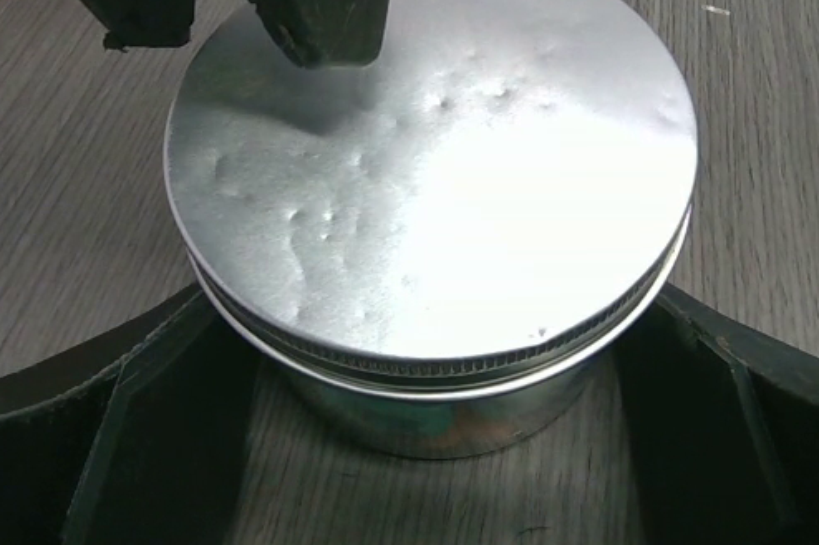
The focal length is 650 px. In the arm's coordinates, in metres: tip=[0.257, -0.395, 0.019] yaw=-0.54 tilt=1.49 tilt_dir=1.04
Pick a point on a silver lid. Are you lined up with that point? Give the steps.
Silver lid: pixel (460, 206)
Spot straight below the gripper: (441, 276)
Offset right in the image ≈ 0.007 m
Offset up in the image ≈ -0.020 m (as if seen from straight overhead; perspective puts the point's pixel above the landing spot)
Image right, in the arm's axes = (cos(yaw), sin(yaw)) = (cos(-0.54), sin(-0.54)) = (0.858, -0.514)
Image up, in the arm's axes = (-sin(yaw), cos(yaw)) = (0.514, 0.858)
Move = offset right * image right + offset up * image up = 0.007 * (0.858, -0.514) + (-0.020) * (0.514, 0.858) = (-0.004, -0.021) m
Goal = tip + move = (0.257, -0.395) + (-0.004, -0.021) = (0.253, -0.416) m
Length of the move = sqrt((-0.004)^2 + (-0.021)^2) = 0.021 m
Lined up (within 0.02 m)? 0.021 >= 0.02, so no
